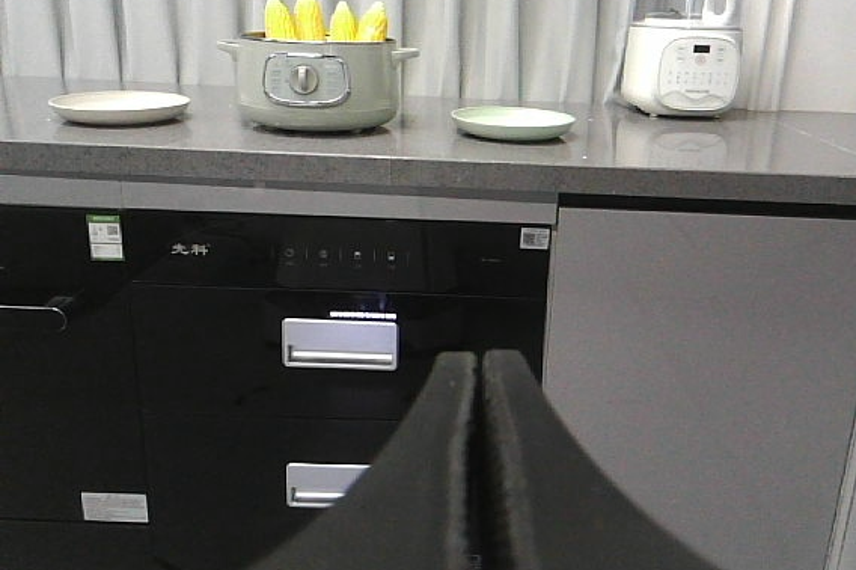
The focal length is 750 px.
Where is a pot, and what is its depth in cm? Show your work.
Pixel: (296, 85)
Endpoints: (237, 80), (398, 87)
Apparent size = sqrt((398 - 237)^2 + (87 - 80)^2) = 161 px
Physical size ≈ 23.8 cm
Depth = focal length * physical size / apparent size = 750 * 23.8 / 161 = 110.9 cm
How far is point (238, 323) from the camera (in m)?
1.078
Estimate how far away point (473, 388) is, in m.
0.103
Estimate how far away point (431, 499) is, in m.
0.076
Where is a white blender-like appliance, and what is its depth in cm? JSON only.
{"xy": [681, 62], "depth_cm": 138.6}
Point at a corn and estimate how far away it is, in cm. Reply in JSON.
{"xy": [309, 20], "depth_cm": 122.2}
